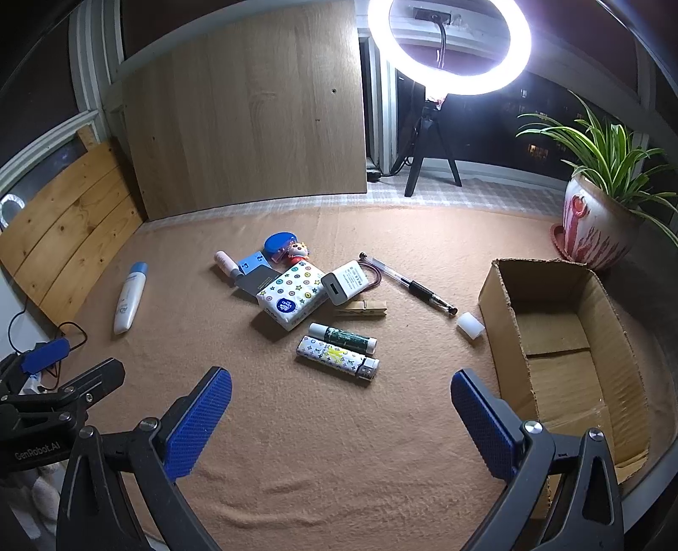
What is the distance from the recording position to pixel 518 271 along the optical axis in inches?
9.75

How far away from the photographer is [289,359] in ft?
0.861

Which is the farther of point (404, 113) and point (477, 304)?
point (404, 113)

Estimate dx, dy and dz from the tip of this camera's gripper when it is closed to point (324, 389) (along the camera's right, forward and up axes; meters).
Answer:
(-0.016, 0.108, -0.054)

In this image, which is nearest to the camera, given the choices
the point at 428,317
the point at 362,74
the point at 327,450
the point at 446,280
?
the point at 327,450

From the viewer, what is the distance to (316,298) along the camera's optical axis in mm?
289

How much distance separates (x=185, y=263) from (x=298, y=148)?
0.293 m

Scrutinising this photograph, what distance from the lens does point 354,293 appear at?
281 mm

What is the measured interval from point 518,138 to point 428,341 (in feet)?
2.018

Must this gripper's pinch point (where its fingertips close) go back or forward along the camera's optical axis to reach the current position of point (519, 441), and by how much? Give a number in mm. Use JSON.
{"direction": "back", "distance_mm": 74}

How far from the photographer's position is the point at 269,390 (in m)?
0.240

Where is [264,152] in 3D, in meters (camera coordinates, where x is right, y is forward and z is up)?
(-0.147, 0.440, 0.275)

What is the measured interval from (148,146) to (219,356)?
536 millimetres

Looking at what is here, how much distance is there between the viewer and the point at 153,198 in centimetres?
49.5

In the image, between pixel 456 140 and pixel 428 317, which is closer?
pixel 428 317

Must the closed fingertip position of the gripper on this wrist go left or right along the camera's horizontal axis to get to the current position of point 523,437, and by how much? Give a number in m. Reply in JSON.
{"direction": "right", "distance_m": 0.055}

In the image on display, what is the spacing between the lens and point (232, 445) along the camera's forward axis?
0.661 feet

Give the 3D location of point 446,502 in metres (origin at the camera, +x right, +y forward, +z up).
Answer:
(0.089, 0.153, -0.175)

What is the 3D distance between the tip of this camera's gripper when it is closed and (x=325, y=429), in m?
0.119

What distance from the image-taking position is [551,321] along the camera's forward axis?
0.811 feet

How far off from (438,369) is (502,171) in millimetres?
586

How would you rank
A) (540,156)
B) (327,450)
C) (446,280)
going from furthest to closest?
(540,156)
(446,280)
(327,450)

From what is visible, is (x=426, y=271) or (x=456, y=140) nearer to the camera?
(x=426, y=271)

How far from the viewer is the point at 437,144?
464 mm

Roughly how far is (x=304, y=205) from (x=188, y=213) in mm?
292

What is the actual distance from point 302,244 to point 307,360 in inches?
6.73

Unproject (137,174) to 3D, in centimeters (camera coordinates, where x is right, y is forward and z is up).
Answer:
(-50.4, 45.4, 29.7)
